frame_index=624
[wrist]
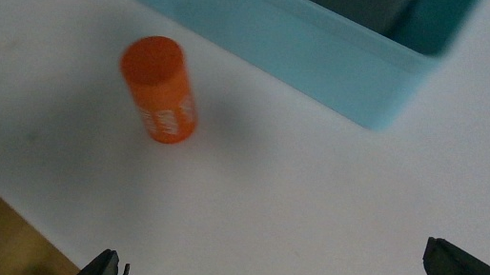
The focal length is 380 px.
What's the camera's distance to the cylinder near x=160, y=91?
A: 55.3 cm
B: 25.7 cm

B

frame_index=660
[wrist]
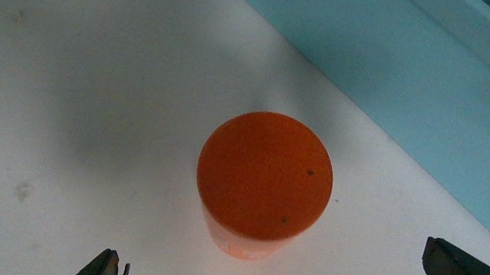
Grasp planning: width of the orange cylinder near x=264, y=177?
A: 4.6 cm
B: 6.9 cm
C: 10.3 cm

A

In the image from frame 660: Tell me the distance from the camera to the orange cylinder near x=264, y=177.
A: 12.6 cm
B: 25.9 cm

A

